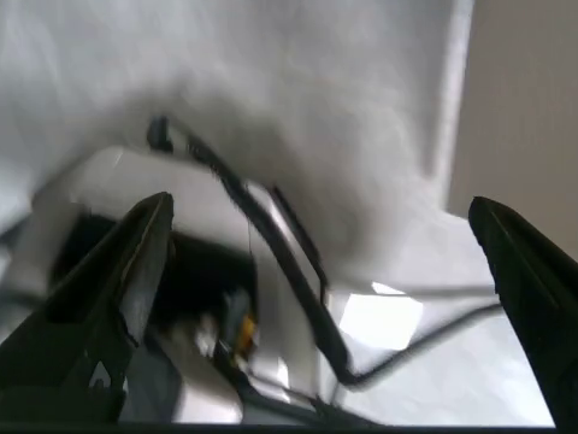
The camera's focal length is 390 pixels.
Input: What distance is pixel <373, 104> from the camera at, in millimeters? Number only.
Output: 709
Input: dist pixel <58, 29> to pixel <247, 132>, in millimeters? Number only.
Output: 420
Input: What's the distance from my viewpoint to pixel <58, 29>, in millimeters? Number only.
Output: 765
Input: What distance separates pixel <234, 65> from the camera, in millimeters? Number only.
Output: 735
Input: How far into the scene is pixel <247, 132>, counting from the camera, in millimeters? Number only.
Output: 748
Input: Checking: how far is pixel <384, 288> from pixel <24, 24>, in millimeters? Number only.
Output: 868
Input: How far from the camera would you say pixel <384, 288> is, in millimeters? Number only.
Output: 767
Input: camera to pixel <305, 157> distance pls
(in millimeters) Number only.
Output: 739
